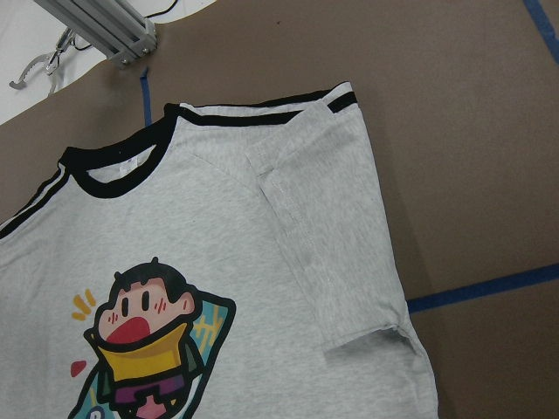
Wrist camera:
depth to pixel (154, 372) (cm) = 38.6
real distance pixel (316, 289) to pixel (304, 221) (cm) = 6.3
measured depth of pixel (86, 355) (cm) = 42.7
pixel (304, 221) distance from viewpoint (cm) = 36.6
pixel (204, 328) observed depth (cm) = 37.7
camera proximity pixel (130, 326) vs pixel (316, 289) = pixel (316, 289)
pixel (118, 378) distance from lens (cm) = 40.1
